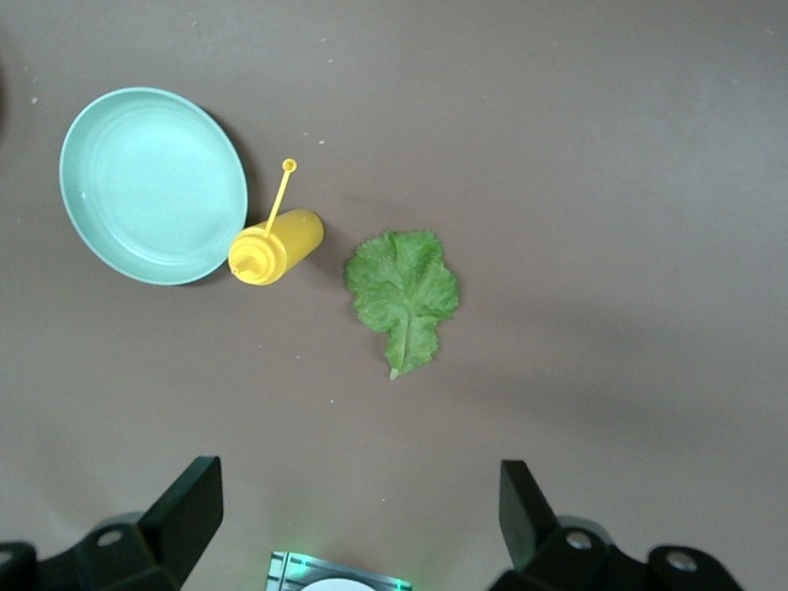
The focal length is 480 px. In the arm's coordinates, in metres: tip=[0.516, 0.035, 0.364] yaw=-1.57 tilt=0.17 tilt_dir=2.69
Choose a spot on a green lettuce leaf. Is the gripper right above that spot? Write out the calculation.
Green lettuce leaf: pixel (398, 277)
Spot straight below the gripper: (408, 266)
Offset right in the picture: about -0.010 m
Offset up in the picture: about -0.013 m
Picture right, in the arm's axes = (cos(yaw), sin(yaw)) = (cos(-1.57), sin(-1.57)) = (0.001, -1.000)
Picture up, in the arm's axes = (-sin(yaw), cos(yaw)) = (1.000, 0.001)
Move = offset right * picture right + offset up * picture up = -0.010 * (0.001, -1.000) + (-0.013) * (1.000, 0.001) = (-0.013, 0.010) m
New position = tip + move = (0.516, 0.035) + (-0.013, 0.010) = (0.503, 0.045) m
Length of the move = sqrt((-0.013)^2 + 0.010^2) = 0.016 m
Lined up (within 0.02 m)? 0.016 < 0.02, so yes
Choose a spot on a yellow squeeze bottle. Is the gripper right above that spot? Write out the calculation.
Yellow squeeze bottle: pixel (266, 249)
Spot straight below the gripper: (408, 266)
Offset right in the picture: about -0.103 m
Offset up in the picture: about 0.041 m
Picture right, in the arm's axes = (cos(yaw), sin(yaw)) = (cos(-1.57), sin(-1.57)) = (0.001, -1.000)
Picture up, in the arm's axes = (-sin(yaw), cos(yaw)) = (1.000, 0.001)
Move = offset right * picture right + offset up * picture up = -0.103 * (0.001, -1.000) + 0.041 * (1.000, 0.001) = (0.041, 0.103) m
New position = tip + move = (0.516, 0.035) + (0.041, 0.103) = (0.557, 0.138) m
Length of the move = sqrt(0.041^2 + 0.103^2) = 0.111 m
Lined up (within 0.02 m)? 0.111 >= 0.02, so no
